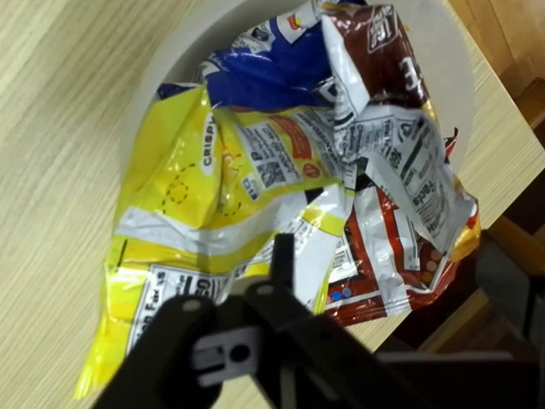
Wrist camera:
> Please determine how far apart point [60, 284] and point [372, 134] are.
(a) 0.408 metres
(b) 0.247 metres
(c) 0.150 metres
b
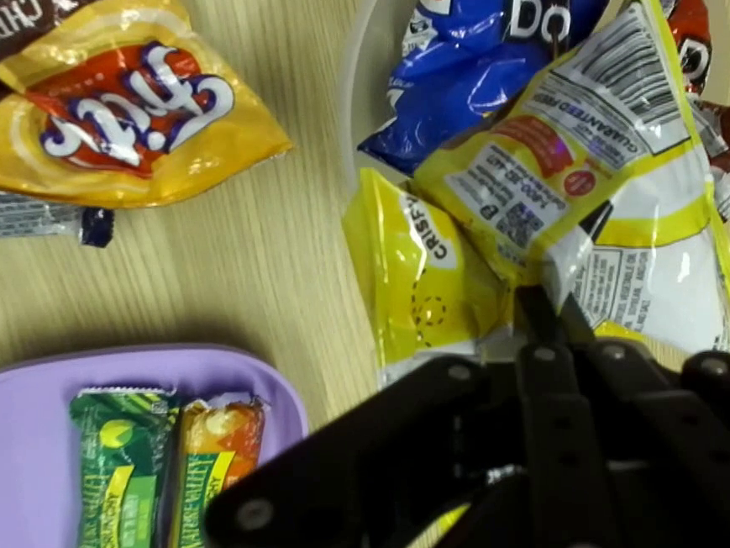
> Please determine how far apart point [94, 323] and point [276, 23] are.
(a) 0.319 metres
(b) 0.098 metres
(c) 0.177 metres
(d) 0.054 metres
c
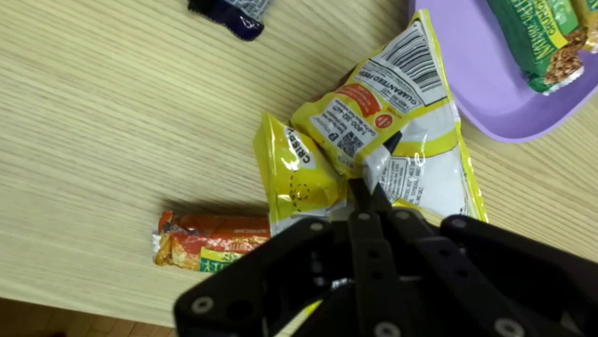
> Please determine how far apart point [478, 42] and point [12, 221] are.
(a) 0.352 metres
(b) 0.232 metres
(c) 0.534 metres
a
